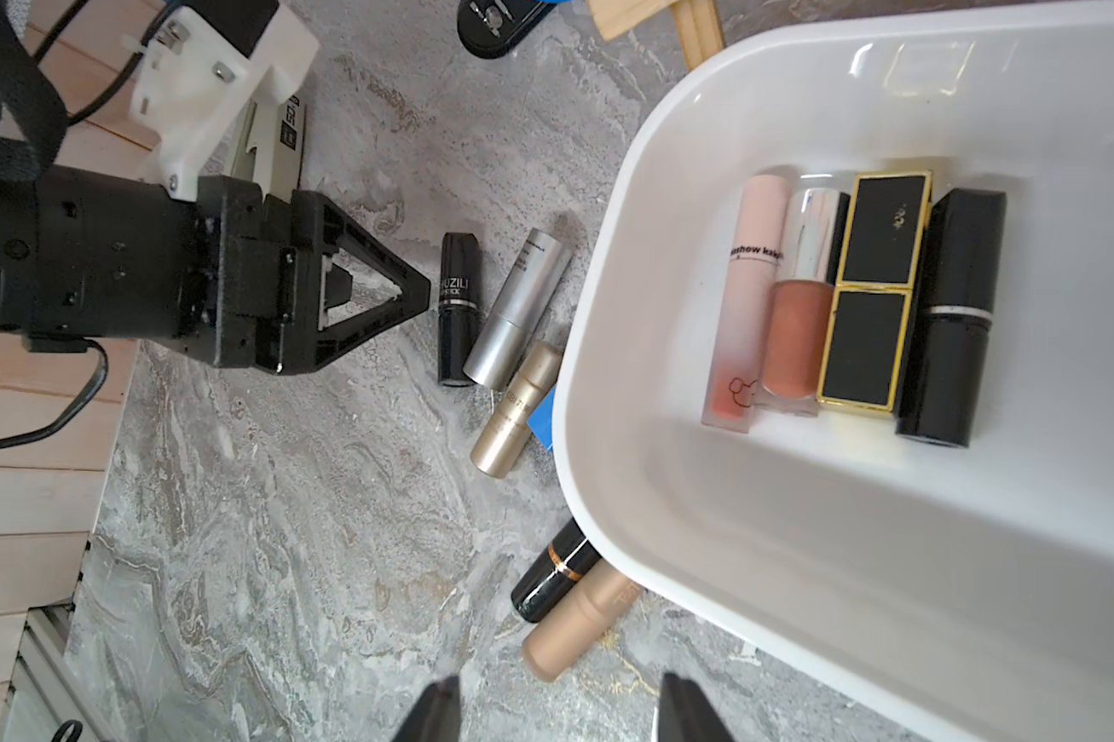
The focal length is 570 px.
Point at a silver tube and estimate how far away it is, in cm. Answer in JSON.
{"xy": [518, 307], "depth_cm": 27.5}
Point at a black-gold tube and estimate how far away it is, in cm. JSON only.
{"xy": [559, 573], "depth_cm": 24.4}
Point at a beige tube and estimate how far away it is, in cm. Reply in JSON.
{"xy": [577, 621], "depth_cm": 23.6}
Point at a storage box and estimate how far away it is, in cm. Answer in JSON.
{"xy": [603, 329], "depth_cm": 20.3}
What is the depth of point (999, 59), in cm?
15.2
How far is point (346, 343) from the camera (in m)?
0.24
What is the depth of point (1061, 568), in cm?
16.9
